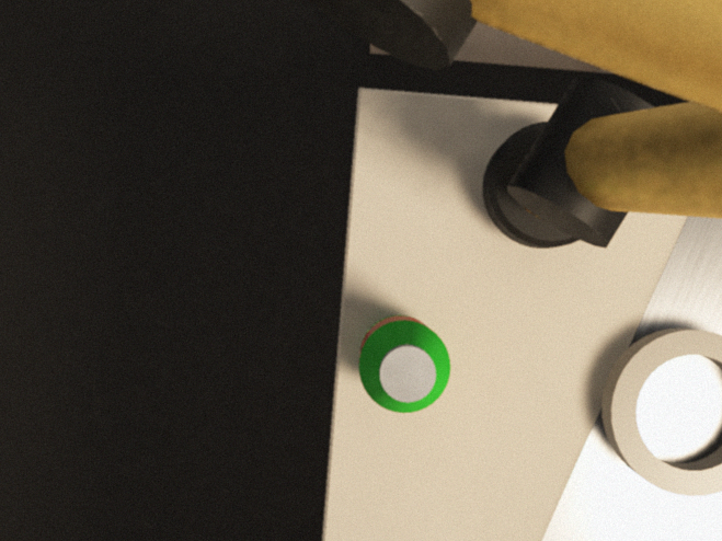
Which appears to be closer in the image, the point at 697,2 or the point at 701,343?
the point at 697,2

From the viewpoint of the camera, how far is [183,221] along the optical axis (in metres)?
1.502

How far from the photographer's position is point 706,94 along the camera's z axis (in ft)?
0.706

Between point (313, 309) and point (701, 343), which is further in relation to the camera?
point (313, 309)

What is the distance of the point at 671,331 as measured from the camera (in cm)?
57.3

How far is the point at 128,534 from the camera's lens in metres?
1.497

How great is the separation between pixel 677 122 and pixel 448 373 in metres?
0.215

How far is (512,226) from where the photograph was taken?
556 mm

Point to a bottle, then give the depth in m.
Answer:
[403, 364], 0.464 m

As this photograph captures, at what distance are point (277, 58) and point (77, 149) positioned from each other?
1.243ft

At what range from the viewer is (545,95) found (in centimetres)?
150.0

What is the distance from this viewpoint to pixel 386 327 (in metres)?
0.500

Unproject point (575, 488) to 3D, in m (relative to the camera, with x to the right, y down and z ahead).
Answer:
(0.146, 0.149, 0.587)

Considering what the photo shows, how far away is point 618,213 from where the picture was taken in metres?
0.439

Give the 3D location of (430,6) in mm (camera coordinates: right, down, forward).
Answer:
(18, -68, 223)

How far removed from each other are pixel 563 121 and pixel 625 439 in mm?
233

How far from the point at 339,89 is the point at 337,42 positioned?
82mm
